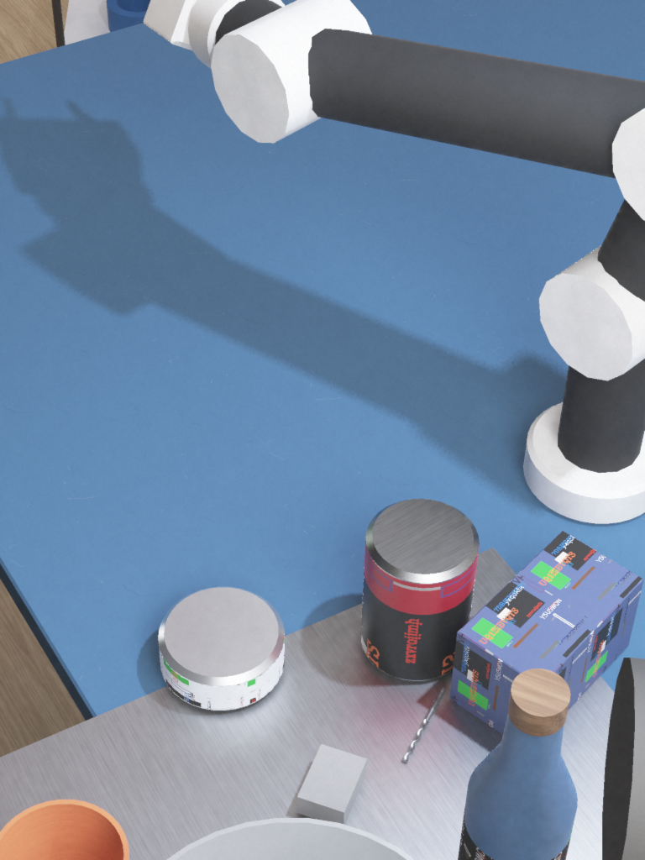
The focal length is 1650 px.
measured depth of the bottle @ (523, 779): 85.9 centimeters
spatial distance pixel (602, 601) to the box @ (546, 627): 4.5 centimeters
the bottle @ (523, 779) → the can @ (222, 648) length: 29.5 centimeters
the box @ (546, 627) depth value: 106.5 centimeters
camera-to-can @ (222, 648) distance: 109.6 centimeters
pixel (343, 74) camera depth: 112.4 centimeters
